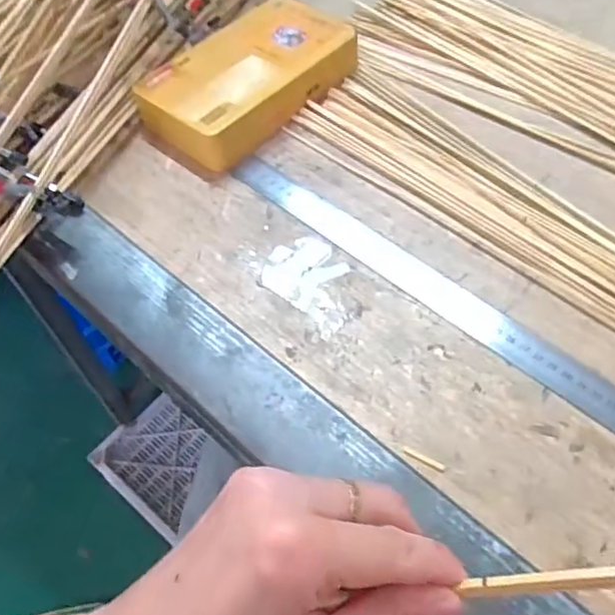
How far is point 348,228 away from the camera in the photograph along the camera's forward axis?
0.454 meters

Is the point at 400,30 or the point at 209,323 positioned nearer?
the point at 209,323

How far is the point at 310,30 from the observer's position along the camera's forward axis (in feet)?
1.783

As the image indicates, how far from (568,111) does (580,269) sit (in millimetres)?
161

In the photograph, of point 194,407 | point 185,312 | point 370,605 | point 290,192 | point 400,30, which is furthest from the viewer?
point 400,30

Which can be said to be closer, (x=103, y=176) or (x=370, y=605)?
(x=370, y=605)

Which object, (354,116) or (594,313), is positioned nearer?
(594,313)

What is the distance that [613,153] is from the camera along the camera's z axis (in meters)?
0.471

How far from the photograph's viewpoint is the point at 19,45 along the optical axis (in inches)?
18.65

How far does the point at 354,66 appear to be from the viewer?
21.88 inches

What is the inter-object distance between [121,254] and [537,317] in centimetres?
29.9

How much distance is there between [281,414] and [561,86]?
0.369 metres

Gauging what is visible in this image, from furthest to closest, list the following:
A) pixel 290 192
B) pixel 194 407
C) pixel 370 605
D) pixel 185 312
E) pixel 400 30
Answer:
pixel 400 30, pixel 290 192, pixel 185 312, pixel 194 407, pixel 370 605

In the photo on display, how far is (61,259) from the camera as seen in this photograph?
454 millimetres

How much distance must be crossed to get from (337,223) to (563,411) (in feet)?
0.674

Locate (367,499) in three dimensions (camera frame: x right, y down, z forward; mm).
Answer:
(21, 67, 212)

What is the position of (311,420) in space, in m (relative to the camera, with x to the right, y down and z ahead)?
(0.002, 0.068, 0.367)

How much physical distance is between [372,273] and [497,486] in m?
0.165

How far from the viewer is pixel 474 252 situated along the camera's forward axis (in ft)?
1.422

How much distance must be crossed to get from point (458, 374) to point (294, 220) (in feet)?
0.565

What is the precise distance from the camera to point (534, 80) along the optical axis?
1.697 feet

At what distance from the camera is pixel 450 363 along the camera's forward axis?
0.386 meters

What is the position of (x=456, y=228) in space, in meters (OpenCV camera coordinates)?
(0.110, -0.058, 0.446)
